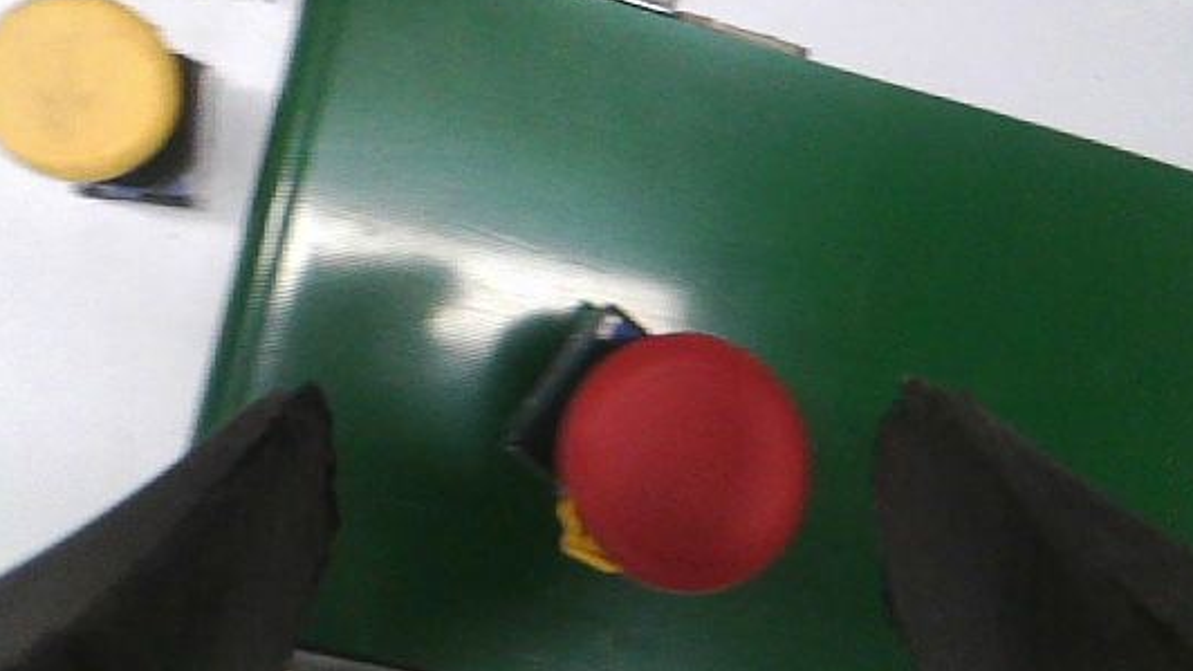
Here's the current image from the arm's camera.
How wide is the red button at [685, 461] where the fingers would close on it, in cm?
about 3.9 centimeters
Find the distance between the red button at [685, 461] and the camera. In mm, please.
about 163 millimeters
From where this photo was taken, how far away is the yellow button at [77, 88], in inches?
about 8.7 inches
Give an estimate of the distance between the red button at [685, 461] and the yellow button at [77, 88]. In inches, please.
about 5.7 inches
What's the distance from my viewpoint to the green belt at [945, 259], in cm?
about 25.4 centimeters
